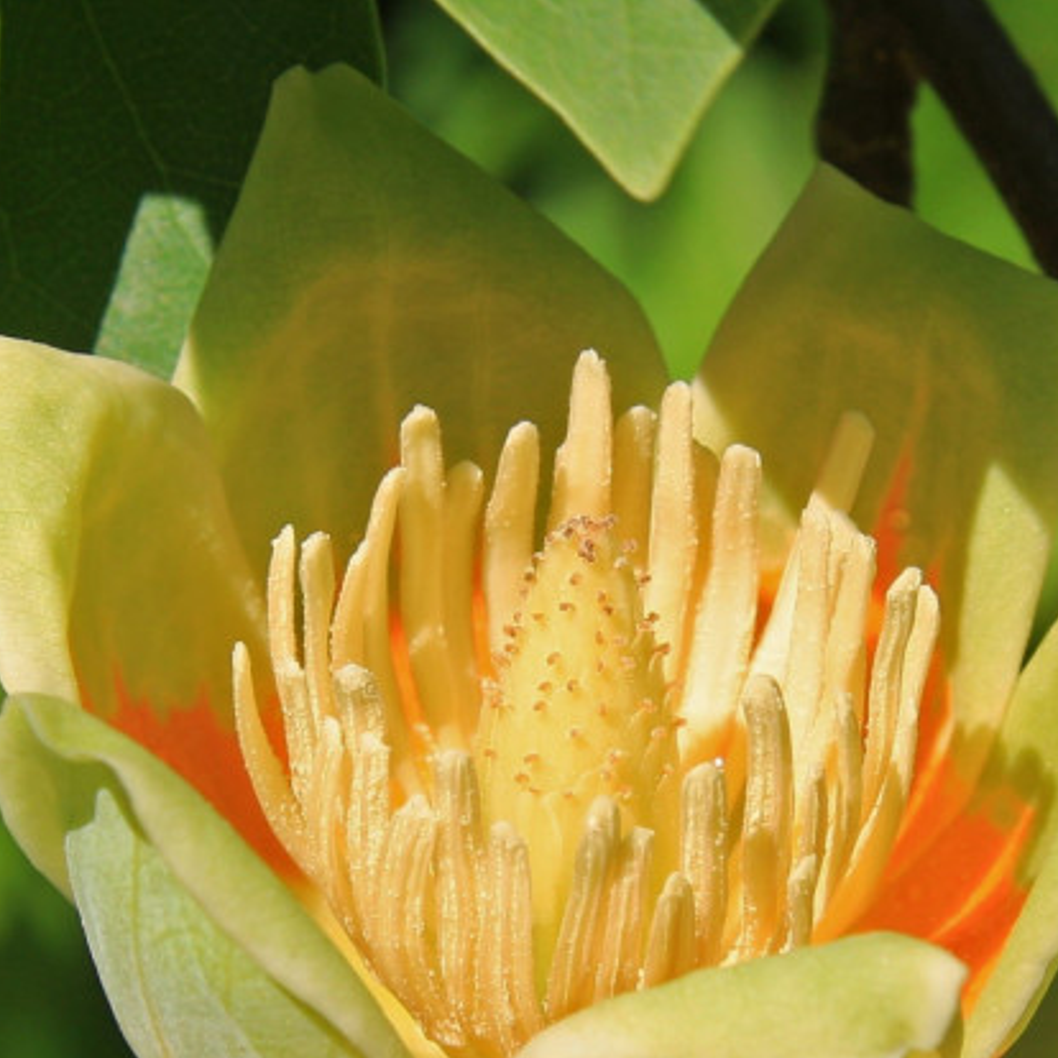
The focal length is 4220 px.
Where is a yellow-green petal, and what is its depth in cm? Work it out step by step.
Position in the image: (926, 402)
Endpoints: (803, 187), (1028, 637)
Apparent size = √((1028 - 803)² + (637 - 187)²) = 503 px
True size ≈ 2.1 cm
Depth = focal length · true size / apparent size = 4220 · 2.1 / 503 = 17.6 cm
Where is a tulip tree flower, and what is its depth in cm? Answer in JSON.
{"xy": [576, 839], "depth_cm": 18.5}
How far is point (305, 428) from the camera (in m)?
0.180
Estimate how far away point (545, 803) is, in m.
0.184
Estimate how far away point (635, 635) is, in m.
0.181
